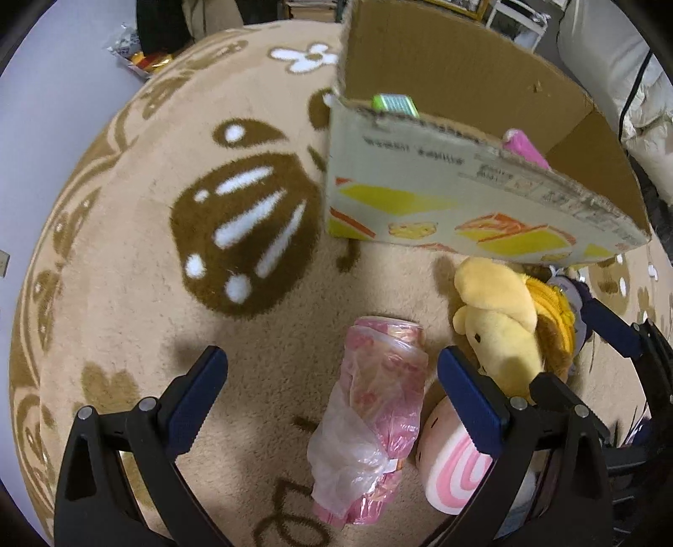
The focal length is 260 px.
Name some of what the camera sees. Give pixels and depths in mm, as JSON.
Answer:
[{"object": "tan patterned rug", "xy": [126, 261], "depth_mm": 153}, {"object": "pink bagged roll", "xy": [372, 425], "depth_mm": 120}, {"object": "pink-swirl roll cushion", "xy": [454, 467], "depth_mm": 98}]

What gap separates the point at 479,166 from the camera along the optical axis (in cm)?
7.6

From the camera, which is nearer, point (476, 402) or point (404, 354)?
point (476, 402)

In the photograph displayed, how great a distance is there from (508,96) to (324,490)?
0.324 metres

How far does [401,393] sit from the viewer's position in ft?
0.412

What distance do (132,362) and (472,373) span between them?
205 millimetres

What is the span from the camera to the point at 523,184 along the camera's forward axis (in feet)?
0.257

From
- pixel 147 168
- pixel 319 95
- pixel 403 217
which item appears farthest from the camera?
pixel 319 95

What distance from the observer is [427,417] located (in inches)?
5.71

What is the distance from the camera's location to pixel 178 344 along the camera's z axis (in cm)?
14.4

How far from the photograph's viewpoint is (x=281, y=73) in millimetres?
208

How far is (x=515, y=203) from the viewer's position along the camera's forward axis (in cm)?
9.3

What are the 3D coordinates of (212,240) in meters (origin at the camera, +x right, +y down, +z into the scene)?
(-0.080, -0.023, 0.160)

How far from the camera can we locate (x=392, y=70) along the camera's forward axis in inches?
6.22

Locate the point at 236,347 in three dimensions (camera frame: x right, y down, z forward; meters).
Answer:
(-0.060, 0.045, 0.149)

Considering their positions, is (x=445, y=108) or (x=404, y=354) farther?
(x=445, y=108)

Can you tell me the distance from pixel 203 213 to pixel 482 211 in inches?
6.77

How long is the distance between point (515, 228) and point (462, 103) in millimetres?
142
